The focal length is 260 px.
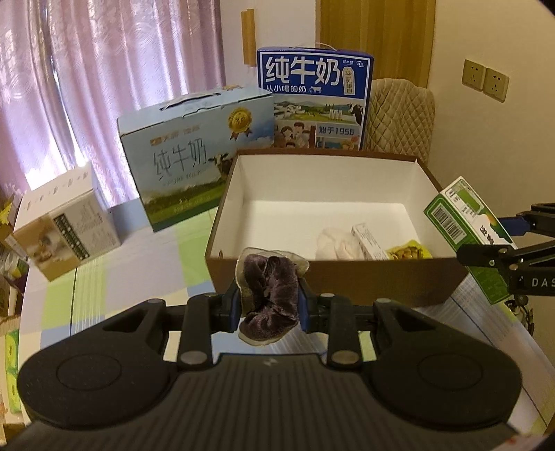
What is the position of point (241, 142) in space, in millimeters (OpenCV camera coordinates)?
(-52, -144, 453)

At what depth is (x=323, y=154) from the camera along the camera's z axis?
0.44 metres

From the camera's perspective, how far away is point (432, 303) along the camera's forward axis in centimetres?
32.2

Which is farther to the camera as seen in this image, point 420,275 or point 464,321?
point 464,321

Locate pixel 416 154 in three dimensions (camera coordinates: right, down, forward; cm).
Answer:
(51.6, -23.8, 79.5)

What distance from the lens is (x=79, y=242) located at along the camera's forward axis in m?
0.37

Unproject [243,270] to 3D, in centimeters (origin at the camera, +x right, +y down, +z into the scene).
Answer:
(-1.5, 2.6, 13.6)

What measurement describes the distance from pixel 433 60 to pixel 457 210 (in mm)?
850

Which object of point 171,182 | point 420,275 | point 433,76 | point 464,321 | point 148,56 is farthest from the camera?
point 148,56

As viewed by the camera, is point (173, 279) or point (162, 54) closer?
point (173, 279)

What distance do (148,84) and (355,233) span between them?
4.023 feet

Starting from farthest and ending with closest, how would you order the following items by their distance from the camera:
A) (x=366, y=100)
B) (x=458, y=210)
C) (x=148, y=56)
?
(x=148, y=56)
(x=366, y=100)
(x=458, y=210)

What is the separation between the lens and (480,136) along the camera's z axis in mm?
614

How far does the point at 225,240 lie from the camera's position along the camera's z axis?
351 mm

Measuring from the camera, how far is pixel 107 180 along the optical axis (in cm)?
122.7

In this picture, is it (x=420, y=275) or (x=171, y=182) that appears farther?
(x=171, y=182)

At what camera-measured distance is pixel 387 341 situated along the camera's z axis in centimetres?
6.9

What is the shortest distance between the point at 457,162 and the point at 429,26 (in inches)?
19.61

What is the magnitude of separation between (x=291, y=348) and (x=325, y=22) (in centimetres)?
65.2

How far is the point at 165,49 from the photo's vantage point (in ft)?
3.15

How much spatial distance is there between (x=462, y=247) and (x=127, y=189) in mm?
1531

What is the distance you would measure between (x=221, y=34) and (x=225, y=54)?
0.12m

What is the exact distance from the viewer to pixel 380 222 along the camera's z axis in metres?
0.47
